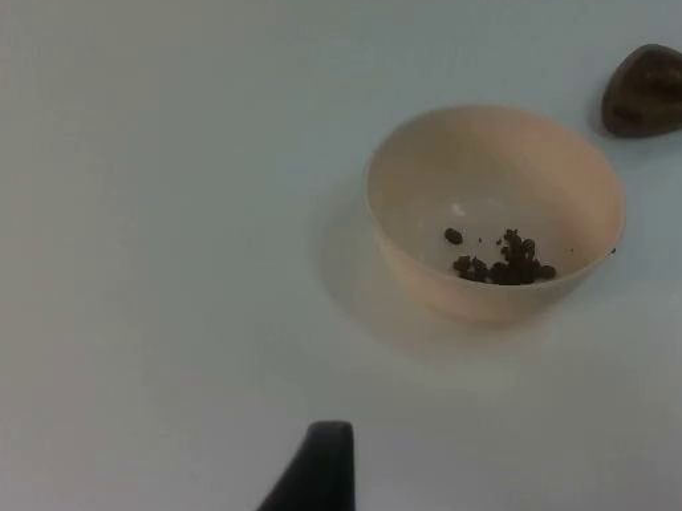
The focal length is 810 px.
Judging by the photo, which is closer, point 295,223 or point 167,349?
point 167,349

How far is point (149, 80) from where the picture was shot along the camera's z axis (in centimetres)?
61.3

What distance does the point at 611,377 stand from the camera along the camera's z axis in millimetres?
449

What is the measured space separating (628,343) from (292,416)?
0.20m

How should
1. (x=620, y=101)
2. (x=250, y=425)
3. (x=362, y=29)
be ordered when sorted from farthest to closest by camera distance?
(x=362, y=29) → (x=620, y=101) → (x=250, y=425)

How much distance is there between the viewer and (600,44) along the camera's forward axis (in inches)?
25.81

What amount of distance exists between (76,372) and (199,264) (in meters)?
0.10

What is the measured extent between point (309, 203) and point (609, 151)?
217 millimetres

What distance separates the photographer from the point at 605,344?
46.3cm

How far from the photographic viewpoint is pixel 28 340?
1.510 feet

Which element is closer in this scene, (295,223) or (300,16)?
(295,223)

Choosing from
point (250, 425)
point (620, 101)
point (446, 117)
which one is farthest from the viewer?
point (620, 101)

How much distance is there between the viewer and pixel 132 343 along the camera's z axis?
0.46 meters

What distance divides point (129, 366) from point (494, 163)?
0.25 metres

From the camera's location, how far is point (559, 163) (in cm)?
49.1

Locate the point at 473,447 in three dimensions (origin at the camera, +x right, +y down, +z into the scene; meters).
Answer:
(0.068, 0.100, 0.420)

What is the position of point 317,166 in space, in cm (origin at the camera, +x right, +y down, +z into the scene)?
(-1.6, -6.1, 55.6)

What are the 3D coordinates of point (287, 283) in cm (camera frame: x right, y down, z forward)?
(-3.2, 1.7, 49.0)

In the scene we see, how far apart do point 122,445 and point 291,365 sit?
0.10m

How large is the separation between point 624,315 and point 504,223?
0.09 meters

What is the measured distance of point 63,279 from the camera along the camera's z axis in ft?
1.60

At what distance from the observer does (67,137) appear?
57.0cm

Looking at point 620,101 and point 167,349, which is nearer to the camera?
point 167,349
